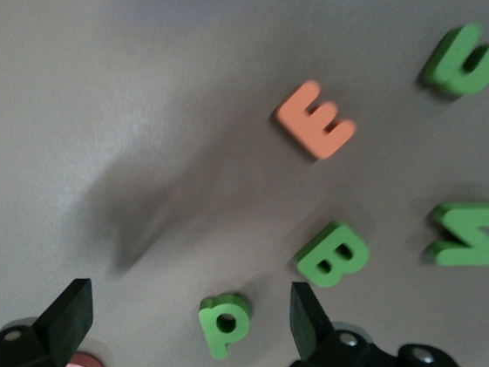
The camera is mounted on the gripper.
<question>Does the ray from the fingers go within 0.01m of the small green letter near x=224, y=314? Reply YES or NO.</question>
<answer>NO.</answer>
